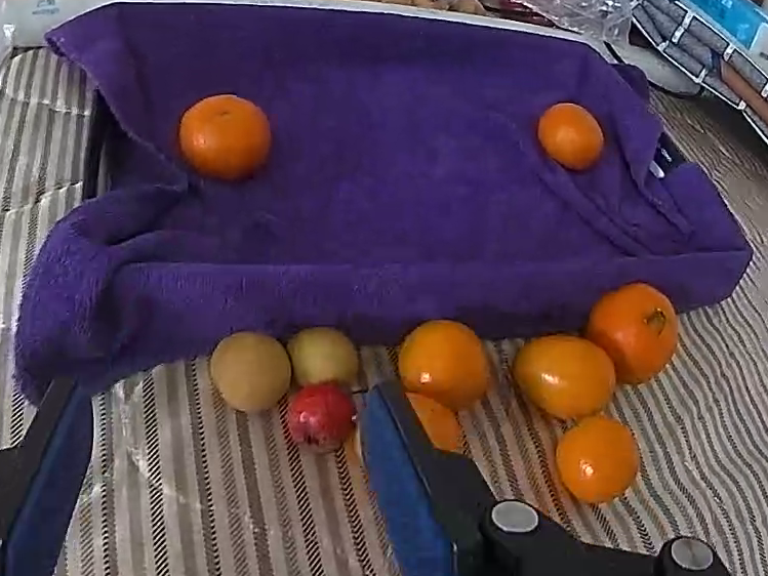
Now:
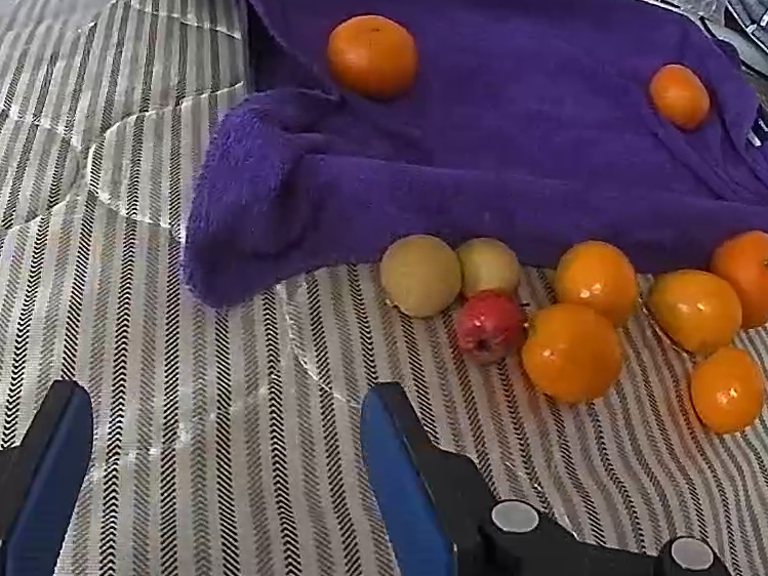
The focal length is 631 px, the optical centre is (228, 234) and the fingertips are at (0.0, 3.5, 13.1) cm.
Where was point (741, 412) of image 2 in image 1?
[608, 482]
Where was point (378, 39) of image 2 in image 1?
[228, 121]
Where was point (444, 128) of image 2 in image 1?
[301, 205]
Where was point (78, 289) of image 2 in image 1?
out of view
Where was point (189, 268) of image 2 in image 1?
[21, 379]
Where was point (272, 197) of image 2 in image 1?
[90, 312]
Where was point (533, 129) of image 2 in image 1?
[401, 193]
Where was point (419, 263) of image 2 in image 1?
[245, 362]
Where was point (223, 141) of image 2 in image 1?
[45, 259]
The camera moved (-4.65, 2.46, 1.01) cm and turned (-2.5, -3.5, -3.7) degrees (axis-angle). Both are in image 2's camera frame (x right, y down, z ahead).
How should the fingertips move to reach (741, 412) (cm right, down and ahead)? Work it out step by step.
Same point in image 1: (608, 482)
Lens distortion: too large to triangulate
Depth ≈ 16.5 cm
Right of the camera ≈ 18.6 cm
Down from the camera ≈ 6.5 cm
Offset = (right, down, depth) - fingertips = (18.6, 6.5, 16.5) - (0.0, 3.5, 13.1) = (18.6, 3.0, 3.4) cm
Between the fingers? no
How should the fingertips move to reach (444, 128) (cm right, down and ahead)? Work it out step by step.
Same point in image 1: (301, 205)
Lens distortion: too large to triangulate
Depth ≈ 27.0 cm
Right of the camera ≈ 9.8 cm
Down from the camera ≈ -4.8 cm
Offset = (right, down, depth) - fingertips = (9.8, -4.8, 27.0) - (0.0, 3.5, 13.1) = (9.8, -8.3, 13.9) cm
Between the fingers? no
